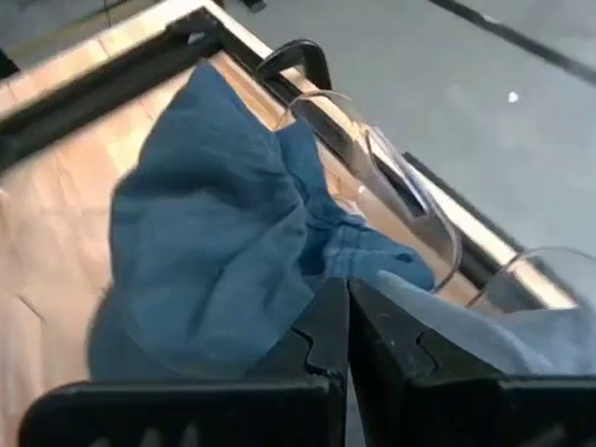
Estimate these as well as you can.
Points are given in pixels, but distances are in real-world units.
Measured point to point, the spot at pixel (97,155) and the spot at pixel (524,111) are 144.7 centimetres apart.
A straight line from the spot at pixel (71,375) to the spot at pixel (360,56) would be 171.9 centimetres long.
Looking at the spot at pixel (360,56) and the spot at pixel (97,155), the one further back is the spot at pixel (360,56).
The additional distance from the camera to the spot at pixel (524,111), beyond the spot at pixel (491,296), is 112.6 centimetres.
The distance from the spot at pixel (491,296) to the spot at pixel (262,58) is 35.7 centimetres.
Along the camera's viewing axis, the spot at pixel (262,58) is 47.1 centimetres out.
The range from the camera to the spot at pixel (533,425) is 3.5 centimetres.
